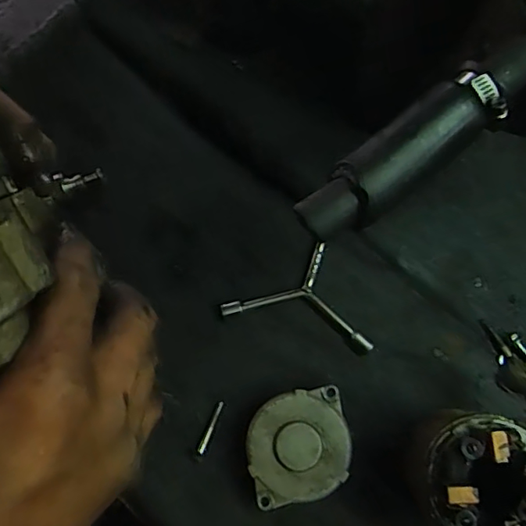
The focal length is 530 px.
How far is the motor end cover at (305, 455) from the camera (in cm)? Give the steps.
Endpoints: (297, 389), (297, 503)
Real size ≈ 8.6 cm
Size in pixels = 503 - 389 = 114 px
Distance from the camera = focal length × real size / size in pixels = 530 × 8.6 / 114 = 40.0 cm
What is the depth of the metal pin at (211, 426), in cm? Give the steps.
Endpoints: (223, 401), (197, 458)
Real size ≈ 4.9 cm
Size in pixels = √((223 - 197)² + (458 - 401)²) = 63 px
Distance from the camera = focal length × real size / size in pixels = 530 × 4.9 / 63 = 41.2 cm
